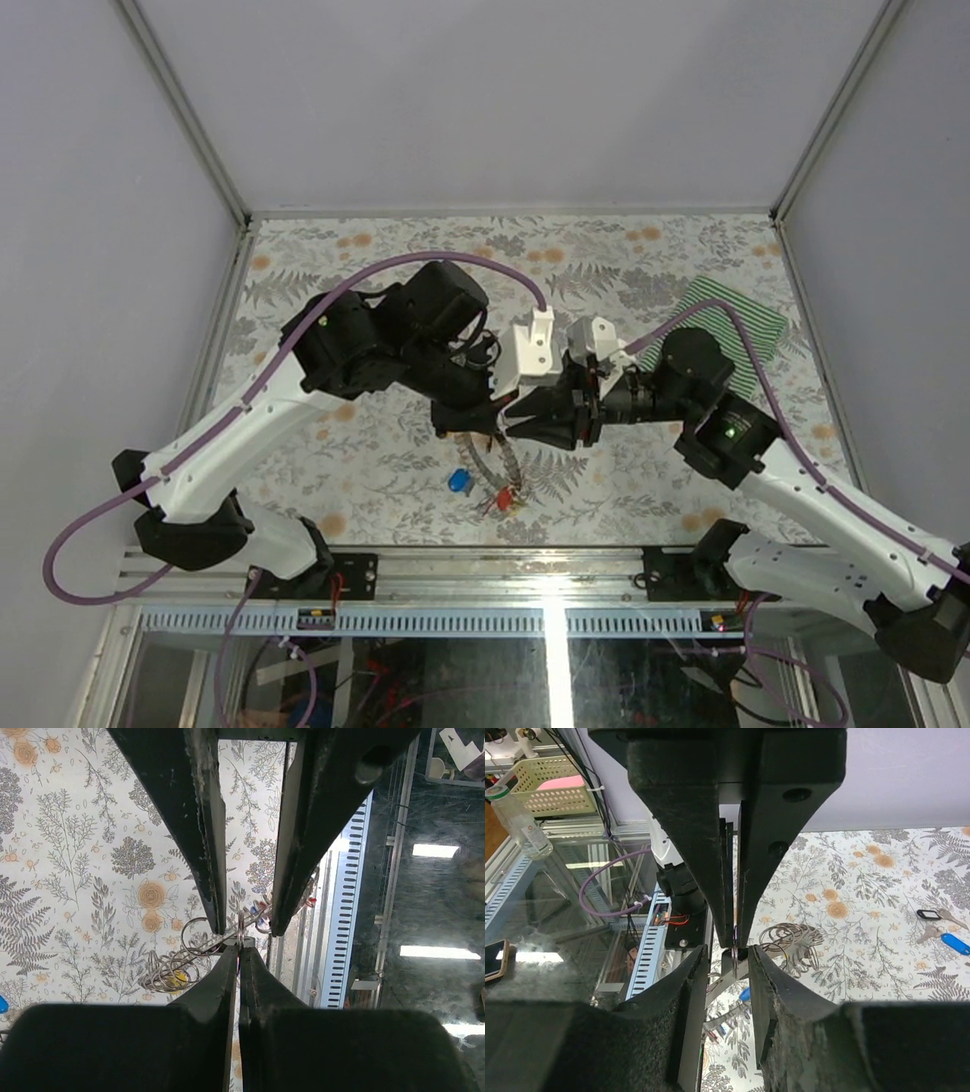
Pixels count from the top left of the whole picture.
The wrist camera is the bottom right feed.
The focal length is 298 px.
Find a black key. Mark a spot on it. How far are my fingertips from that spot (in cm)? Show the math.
Where the fingertips would meet: pixel (728, 950), depth ≈ 14.9 cm
Black key: pixel (930, 915), depth ≈ 53.0 cm
Ahead = object depth - fingertip depth = 53.0 - 14.9 = 38.1 cm
Right of the fingertips ≈ 36.2 cm
Down from the fingertips ≈ -1.4 cm
Total distance = √(ahead² + right² + down²) = √(38.1² + 36.2² + (-1.4)²) = 52.6 cm
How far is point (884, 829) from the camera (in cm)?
69.9
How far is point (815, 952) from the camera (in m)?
0.506
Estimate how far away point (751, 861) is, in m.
0.114
